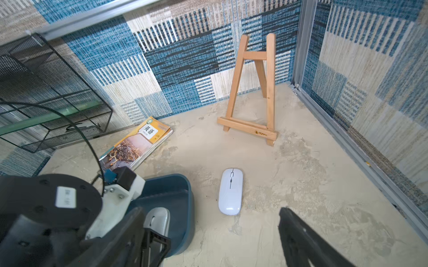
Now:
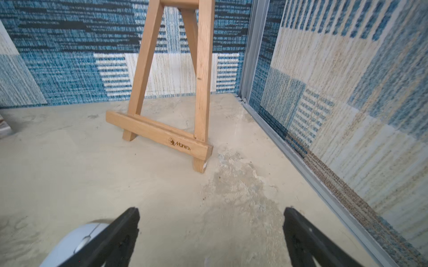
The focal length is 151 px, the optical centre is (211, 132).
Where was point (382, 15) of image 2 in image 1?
[394, 41]
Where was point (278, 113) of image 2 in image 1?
[327, 97]
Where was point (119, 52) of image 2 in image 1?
[207, 75]
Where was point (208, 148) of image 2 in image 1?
[277, 134]
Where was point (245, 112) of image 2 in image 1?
[298, 100]
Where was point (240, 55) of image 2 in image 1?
[291, 51]
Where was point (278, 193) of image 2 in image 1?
[319, 155]
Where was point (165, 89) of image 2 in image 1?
hidden
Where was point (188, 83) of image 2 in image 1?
[251, 82]
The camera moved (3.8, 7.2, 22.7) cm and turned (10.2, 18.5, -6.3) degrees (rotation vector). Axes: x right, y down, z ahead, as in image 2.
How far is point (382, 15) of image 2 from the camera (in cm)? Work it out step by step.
Match in image 1: (394, 41)
Lens distortion: small, but non-square pixels can throw off triangulation
Depth: about 19.3 cm
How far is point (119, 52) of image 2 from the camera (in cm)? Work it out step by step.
Match in image 1: (207, 75)
Lens distortion: small, but non-square pixels can throw off triangulation
Depth: about 38.7 cm
